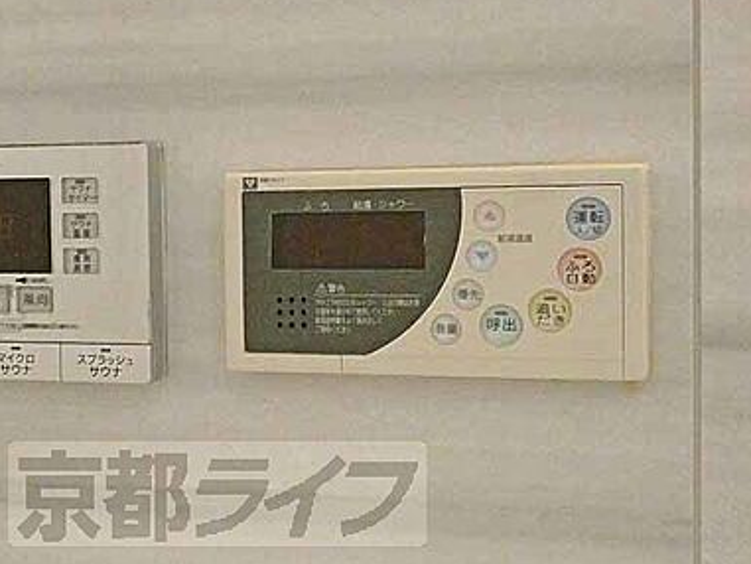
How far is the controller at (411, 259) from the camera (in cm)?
65.4
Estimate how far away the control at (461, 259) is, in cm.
65.4
